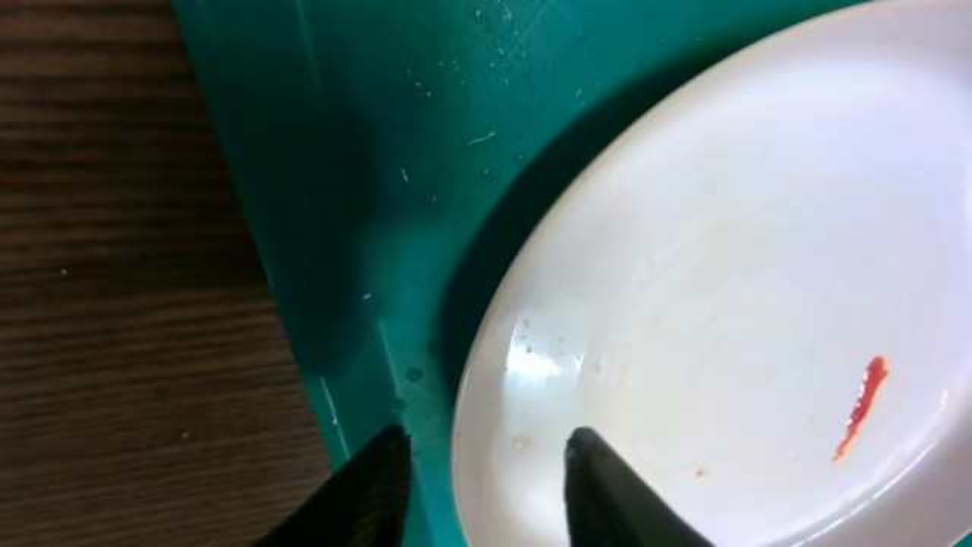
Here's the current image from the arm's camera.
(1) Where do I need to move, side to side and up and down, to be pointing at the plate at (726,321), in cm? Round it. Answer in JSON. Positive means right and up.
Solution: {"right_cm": 6, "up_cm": 1}
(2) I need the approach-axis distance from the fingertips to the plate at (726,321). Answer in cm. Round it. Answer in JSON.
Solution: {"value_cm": 4}
